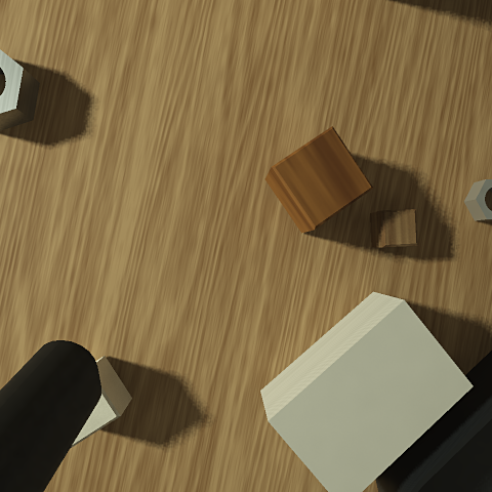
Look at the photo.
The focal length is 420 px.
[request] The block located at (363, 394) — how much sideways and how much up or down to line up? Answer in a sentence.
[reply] Move 2.9 cm to the right and 9.0 cm down to align with the block located at (363, 394).
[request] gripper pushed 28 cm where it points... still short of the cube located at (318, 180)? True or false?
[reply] False
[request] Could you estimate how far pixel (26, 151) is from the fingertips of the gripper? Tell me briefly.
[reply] Around 23.5 cm, I'd say.
